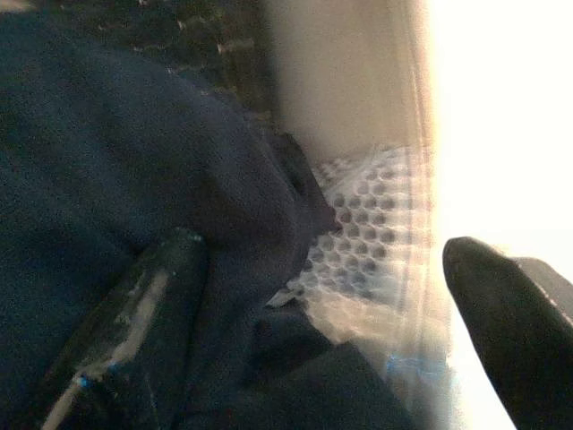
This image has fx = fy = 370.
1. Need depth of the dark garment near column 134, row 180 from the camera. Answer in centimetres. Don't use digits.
Nine centimetres
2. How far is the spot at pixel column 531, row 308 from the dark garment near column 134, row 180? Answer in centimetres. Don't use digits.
Nine centimetres
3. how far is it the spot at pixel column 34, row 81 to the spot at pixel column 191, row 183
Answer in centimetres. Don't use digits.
Four centimetres
